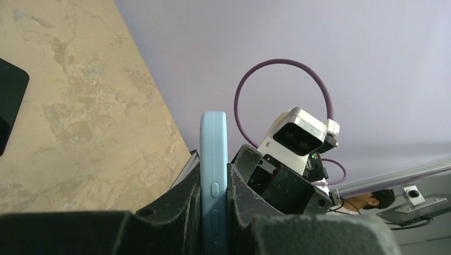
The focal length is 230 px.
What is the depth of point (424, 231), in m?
2.543
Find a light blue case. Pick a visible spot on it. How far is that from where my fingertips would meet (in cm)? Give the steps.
Where the fingertips would meet: at (216, 167), depth ≈ 14.8 cm
Light blue case: at (213, 122), depth ≈ 10.9 cm
Forward = object depth - fingertip depth = 10.9 - 14.8 = -3.9 cm
Right of the fingertips ≈ 0.1 cm
Down from the fingertips ≈ -2.8 cm
Straight-line distance = √(forward² + right² + down²) = √((-3.9)² + 0.1² + (-2.8)²) = 4.8 cm
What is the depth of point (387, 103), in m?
0.679
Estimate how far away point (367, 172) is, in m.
0.754
